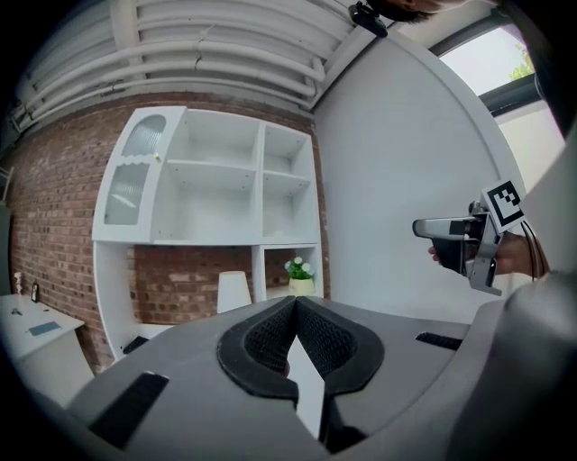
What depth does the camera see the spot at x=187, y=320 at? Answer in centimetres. Depth: 57.8 centimetres.
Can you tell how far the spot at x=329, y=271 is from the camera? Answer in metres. Depth: 1.049 metres.
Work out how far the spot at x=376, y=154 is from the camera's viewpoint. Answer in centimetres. That's 68.4 centimetres.
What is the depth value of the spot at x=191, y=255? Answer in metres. Depth: 0.649 metres.
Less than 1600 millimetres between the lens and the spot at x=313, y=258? yes
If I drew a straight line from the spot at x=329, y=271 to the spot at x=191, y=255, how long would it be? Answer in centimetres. Just about 96.0 centimetres.
